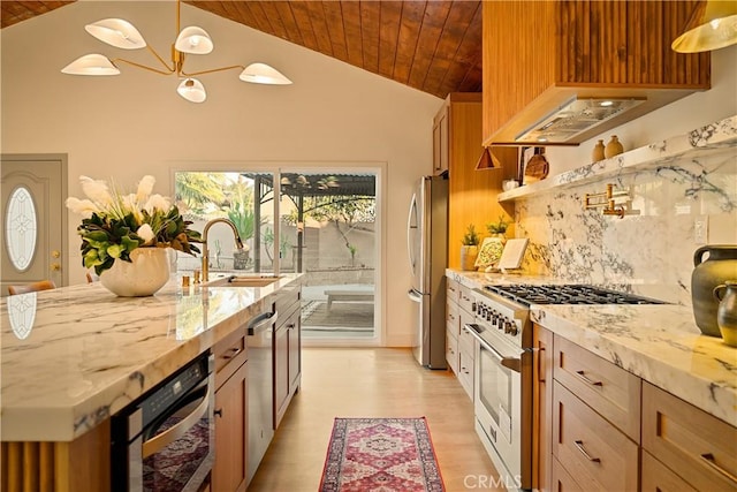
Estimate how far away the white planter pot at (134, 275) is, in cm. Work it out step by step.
Edges: (99, 275), (170, 275)
True size ≈ 30.4 cm
Size in the image = 170 - 99 = 71 px
Focal length ≈ 430 px
Depth = focal length * true size / size in the image = 430 * 30.4 / 71 = 184.1 cm
